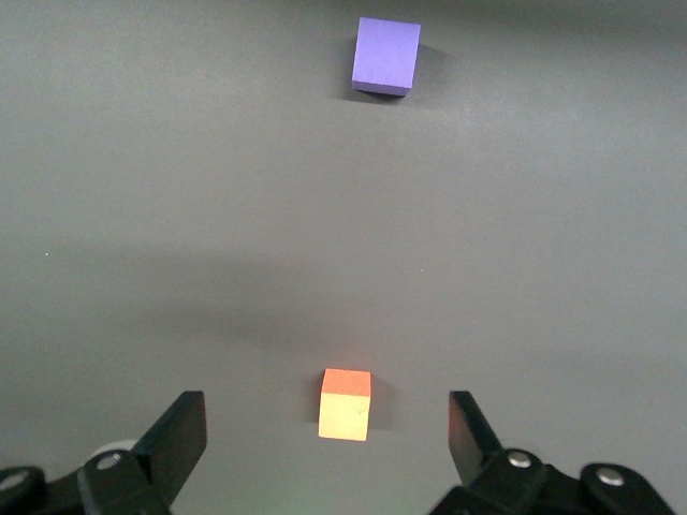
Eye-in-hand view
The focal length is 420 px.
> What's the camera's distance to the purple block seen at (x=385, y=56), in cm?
41.1 cm
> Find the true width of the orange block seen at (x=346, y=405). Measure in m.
0.061 m
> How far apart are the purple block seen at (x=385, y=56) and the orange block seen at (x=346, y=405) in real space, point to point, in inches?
15.4 in
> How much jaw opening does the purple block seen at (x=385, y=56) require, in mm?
62 mm
